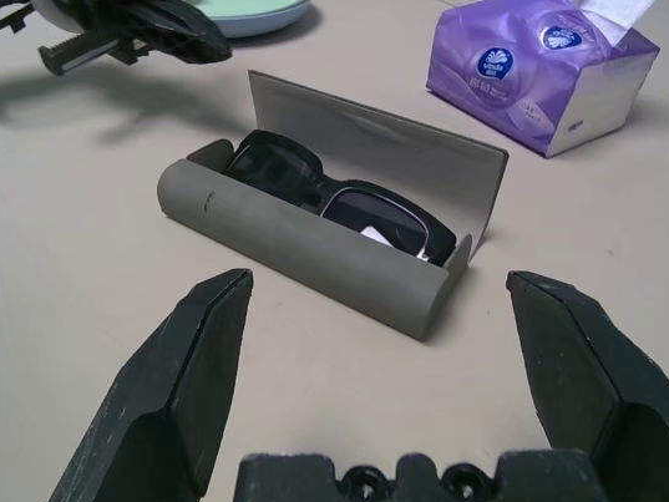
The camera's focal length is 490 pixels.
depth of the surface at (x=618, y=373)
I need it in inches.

3.2 inches.

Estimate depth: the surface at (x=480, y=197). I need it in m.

0.248 meters.

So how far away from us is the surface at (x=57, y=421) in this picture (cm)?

17.0 centimeters.

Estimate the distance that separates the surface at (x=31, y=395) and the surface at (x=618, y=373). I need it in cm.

18.7 centimeters.

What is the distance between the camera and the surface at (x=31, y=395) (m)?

0.176 meters.

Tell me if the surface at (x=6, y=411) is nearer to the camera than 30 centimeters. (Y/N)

Y.

